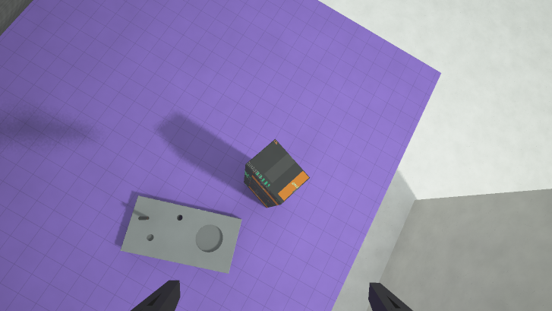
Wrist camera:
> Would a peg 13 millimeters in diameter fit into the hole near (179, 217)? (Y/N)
N
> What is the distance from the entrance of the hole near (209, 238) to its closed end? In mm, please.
6
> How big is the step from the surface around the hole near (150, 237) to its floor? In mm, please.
5
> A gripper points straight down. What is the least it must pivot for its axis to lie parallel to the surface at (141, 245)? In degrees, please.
90
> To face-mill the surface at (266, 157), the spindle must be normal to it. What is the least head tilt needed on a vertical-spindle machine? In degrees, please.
0
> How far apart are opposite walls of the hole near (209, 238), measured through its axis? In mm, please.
33
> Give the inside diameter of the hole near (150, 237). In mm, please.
8
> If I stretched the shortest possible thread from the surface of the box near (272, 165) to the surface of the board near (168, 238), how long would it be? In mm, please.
33
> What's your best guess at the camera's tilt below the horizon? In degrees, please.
77
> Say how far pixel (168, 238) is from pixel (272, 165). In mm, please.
187
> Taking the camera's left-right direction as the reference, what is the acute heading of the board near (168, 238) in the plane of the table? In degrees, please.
13
